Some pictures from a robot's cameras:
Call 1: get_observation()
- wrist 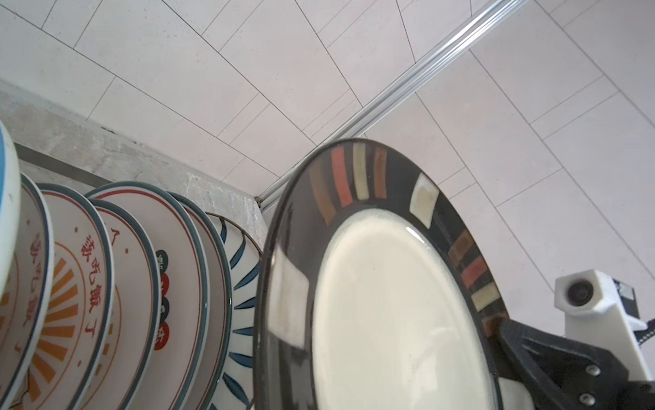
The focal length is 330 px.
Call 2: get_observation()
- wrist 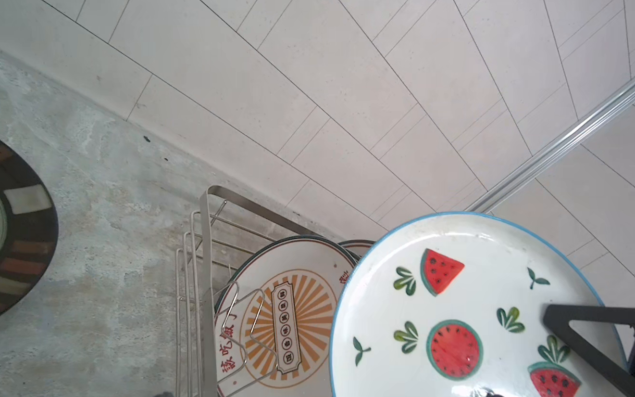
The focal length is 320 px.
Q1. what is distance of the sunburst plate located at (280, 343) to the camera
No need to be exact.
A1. Around 310 millimeters.

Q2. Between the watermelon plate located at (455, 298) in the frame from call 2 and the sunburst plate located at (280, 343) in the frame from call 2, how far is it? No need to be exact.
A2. I'd say 169 millimeters.

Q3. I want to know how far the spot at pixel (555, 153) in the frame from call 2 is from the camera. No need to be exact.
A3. 767 millimeters from the camera.

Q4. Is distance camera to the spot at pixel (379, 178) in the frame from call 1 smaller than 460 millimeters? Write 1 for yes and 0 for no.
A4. 1

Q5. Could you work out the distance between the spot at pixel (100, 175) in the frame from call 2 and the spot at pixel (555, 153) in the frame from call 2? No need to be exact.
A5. Estimated: 913 millimeters.

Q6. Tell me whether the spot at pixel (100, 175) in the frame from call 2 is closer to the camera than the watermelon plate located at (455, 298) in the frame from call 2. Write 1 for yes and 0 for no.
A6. 0

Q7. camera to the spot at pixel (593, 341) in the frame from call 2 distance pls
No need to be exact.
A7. I'd estimate 227 millimeters.

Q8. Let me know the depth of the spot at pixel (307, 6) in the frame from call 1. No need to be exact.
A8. 537 millimeters or so.

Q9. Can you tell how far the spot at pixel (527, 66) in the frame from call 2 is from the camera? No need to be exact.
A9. Approximately 626 millimeters.

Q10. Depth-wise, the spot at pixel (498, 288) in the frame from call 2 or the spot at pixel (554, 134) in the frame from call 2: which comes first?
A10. Going with the spot at pixel (498, 288) in the frame from call 2.

